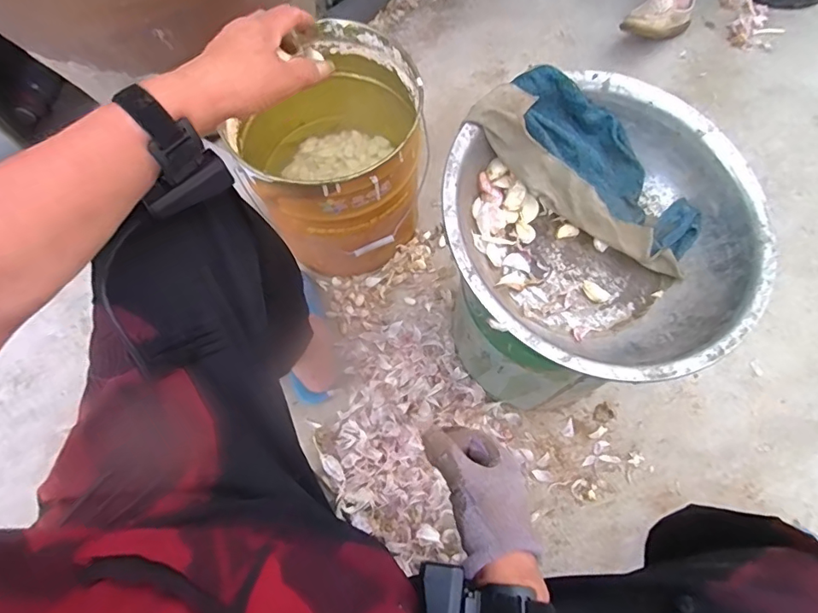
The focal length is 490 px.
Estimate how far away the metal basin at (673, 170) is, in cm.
54.4
